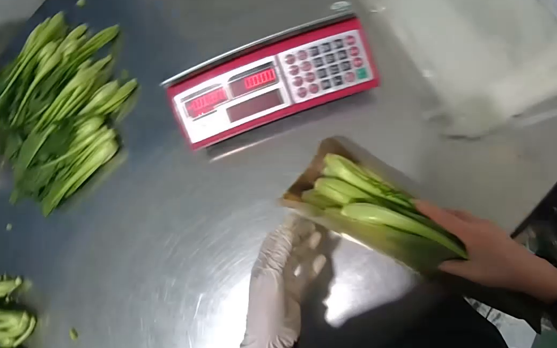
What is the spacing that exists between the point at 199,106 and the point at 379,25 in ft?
1.050

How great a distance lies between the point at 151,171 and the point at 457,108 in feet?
1.728

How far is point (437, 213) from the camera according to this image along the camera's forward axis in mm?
328

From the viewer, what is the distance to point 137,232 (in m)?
0.539

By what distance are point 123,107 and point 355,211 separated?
50.4cm

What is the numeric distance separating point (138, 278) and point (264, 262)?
0.320 meters

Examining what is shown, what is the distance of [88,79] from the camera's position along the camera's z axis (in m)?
0.550

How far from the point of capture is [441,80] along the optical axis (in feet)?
1.471

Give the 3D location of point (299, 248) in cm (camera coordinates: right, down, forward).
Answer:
(2.4, 8.6, 37.7)

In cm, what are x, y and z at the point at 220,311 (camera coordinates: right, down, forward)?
(-9.1, 20.7, 46.7)

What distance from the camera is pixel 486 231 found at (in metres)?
0.289

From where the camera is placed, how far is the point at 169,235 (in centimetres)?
52.6

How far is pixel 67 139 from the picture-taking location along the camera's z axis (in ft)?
1.749

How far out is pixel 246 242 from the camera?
495 millimetres

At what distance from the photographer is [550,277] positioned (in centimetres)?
23.4

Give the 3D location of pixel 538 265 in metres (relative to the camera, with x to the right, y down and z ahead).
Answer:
(0.263, 0.090, 0.247)
